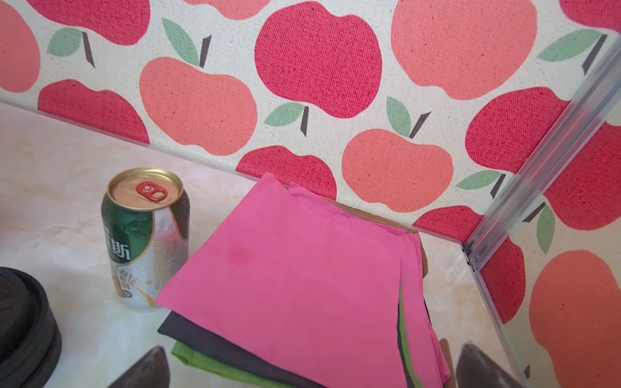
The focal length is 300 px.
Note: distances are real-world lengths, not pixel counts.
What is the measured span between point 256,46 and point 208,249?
11.36 inches

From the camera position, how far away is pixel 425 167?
19.55 inches

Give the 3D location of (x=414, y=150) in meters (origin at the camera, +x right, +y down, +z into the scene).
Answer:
(0.170, -0.066, 0.484)

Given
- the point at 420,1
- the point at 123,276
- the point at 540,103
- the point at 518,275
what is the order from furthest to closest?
the point at 518,275 → the point at 540,103 → the point at 420,1 → the point at 123,276

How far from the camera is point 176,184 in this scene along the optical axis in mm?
257

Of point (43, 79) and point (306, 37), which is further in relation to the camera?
point (43, 79)

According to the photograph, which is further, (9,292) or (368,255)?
(368,255)

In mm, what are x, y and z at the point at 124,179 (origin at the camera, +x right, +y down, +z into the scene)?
(-154, -11, 246)

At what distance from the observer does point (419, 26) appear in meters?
0.40

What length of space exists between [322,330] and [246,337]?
0.218 ft

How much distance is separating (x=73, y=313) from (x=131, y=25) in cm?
36.4

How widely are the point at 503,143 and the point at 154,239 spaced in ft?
1.62

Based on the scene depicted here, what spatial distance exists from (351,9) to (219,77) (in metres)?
0.21

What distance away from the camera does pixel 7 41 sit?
1.469 feet

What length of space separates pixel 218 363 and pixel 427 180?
422mm

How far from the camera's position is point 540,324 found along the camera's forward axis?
40.9cm

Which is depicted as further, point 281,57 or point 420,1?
point 281,57

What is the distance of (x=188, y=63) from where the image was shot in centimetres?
44.4

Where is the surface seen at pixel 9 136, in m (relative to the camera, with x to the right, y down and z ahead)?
(-0.410, -0.074, 0.406)

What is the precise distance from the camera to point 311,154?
502 millimetres

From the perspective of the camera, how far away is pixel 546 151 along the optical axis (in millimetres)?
438

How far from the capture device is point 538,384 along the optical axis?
39.0 cm

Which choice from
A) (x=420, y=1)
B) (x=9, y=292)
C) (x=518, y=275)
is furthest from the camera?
(x=518, y=275)
